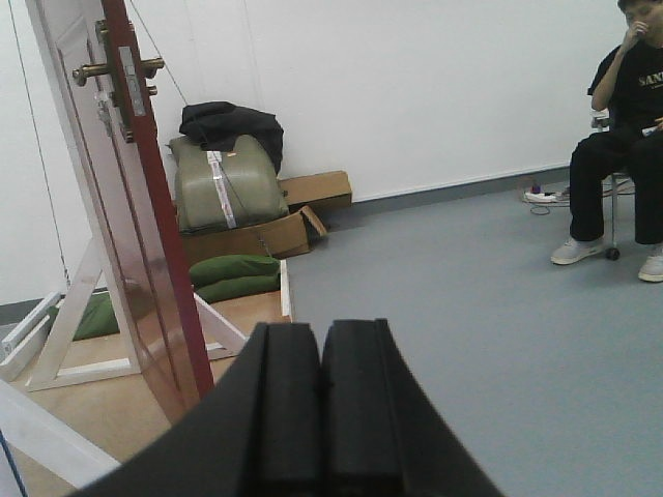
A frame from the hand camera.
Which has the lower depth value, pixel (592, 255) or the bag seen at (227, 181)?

pixel (592, 255)

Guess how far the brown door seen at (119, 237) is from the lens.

4.9 feet

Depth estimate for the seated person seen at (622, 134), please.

7.3 feet

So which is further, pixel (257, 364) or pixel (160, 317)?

pixel (160, 317)

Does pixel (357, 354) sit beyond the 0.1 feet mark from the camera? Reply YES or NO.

YES

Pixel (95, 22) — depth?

3.1 feet

